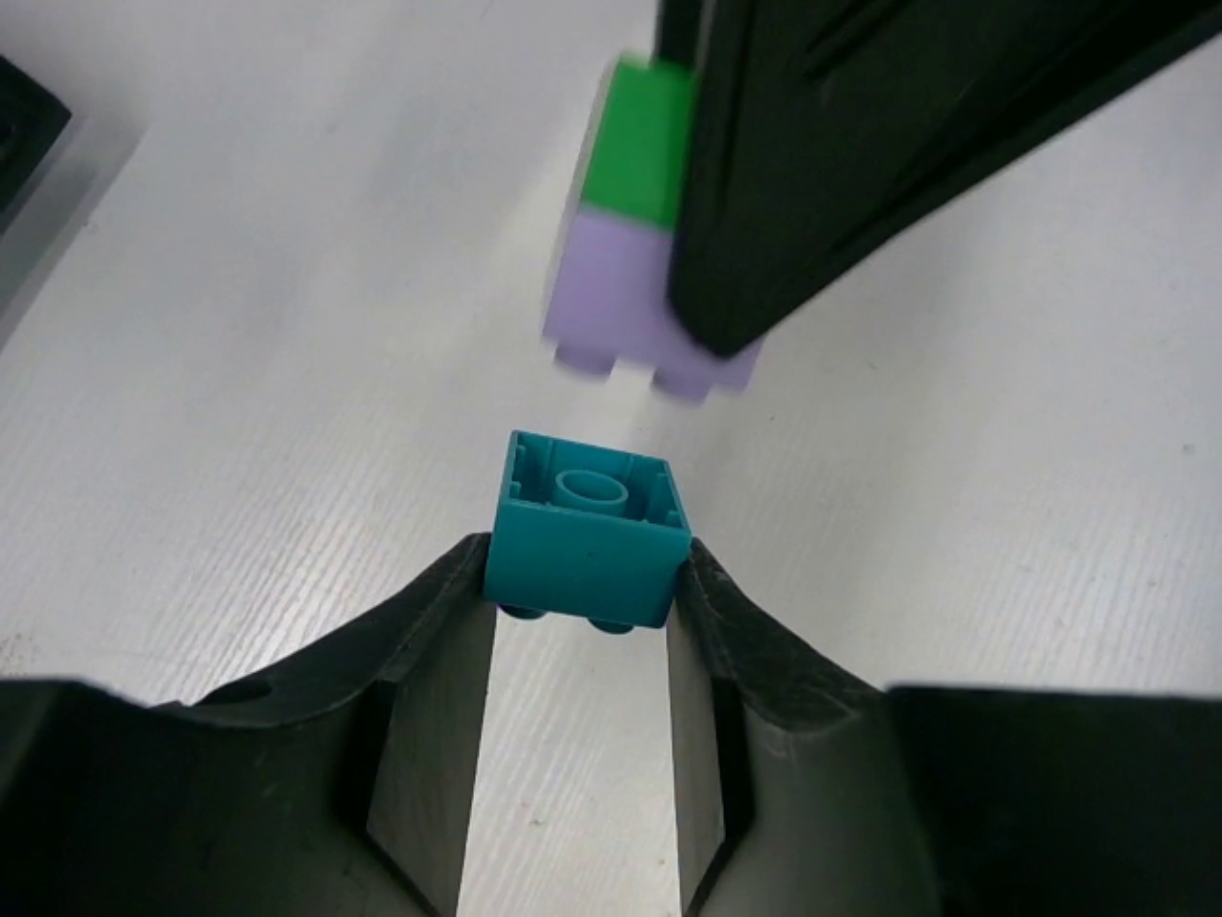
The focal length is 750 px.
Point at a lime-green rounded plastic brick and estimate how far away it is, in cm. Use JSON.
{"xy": [638, 157], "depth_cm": 9.9}
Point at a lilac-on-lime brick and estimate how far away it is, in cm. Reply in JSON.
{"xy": [608, 314], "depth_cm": 10.6}
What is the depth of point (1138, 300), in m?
0.29
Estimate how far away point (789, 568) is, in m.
0.26
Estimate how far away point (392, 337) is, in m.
0.25
